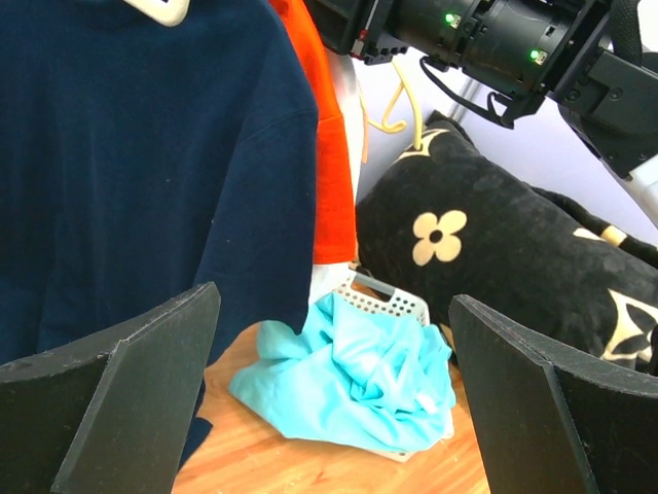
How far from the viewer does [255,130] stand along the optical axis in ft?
0.868

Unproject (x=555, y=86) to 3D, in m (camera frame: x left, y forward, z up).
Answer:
(-0.136, 0.245, 0.101)

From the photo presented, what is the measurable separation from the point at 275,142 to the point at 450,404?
42.9 centimetres

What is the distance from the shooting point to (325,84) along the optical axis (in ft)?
0.944

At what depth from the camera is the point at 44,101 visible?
14.39 inches

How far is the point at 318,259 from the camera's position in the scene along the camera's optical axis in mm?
359

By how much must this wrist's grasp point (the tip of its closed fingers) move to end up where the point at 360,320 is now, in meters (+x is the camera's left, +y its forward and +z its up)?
(-0.036, 0.415, -0.079)

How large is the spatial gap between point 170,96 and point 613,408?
1.035 ft

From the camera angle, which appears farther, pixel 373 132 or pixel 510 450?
pixel 373 132

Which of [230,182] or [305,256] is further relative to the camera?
[305,256]

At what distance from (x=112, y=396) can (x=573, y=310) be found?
0.628 m

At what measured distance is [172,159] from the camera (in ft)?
1.050

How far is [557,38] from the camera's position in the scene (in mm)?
236

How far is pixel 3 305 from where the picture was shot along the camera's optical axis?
1.498 ft

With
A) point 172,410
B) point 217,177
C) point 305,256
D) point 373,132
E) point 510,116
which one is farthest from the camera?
point 373,132

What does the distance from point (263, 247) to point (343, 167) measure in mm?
91

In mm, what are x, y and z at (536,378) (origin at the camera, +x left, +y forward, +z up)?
(-43, 86, -28)

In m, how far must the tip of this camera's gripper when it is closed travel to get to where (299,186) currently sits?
0.162

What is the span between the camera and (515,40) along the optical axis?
0.796 ft

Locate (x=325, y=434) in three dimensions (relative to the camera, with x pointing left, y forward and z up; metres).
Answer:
(0.012, 0.473, -0.217)

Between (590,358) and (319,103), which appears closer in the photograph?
(590,358)

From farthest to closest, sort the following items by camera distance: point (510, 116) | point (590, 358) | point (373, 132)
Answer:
point (373, 132)
point (510, 116)
point (590, 358)

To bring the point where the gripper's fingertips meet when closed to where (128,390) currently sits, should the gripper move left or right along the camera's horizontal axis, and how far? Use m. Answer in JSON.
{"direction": "left", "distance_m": 0.045}

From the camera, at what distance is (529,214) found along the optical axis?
66.8 centimetres

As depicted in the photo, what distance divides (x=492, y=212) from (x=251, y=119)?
0.534 metres

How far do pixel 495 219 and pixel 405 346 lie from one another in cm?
27.5

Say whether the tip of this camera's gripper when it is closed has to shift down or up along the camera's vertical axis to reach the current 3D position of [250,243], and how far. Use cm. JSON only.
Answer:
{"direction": "up", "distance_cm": 2.4}
